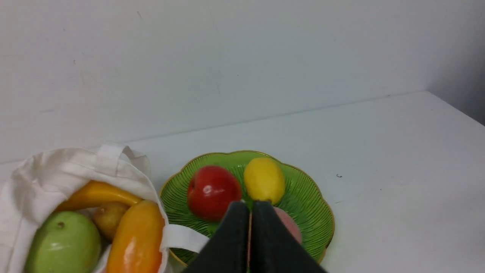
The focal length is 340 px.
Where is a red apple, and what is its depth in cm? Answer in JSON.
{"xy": [212, 192], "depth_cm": 45.8}
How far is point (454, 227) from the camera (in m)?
0.57
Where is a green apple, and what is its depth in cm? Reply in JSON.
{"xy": [64, 243], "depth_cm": 36.2}
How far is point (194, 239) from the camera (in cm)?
35.3
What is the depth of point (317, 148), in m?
0.71
